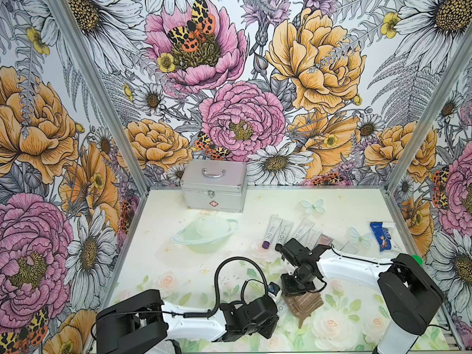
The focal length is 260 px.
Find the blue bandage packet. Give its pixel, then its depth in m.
(381, 234), 1.030 m
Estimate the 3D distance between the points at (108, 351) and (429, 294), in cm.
58.6
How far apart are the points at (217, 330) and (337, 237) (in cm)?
65.7
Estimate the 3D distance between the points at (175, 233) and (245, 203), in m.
0.33
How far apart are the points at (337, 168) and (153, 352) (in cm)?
100.7
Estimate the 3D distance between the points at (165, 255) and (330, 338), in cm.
66.2
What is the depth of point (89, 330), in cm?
87.1
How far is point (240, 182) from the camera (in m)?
1.04
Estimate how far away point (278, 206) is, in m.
1.17
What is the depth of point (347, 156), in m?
1.14
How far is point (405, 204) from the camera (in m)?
1.17
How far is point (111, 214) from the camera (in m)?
0.99
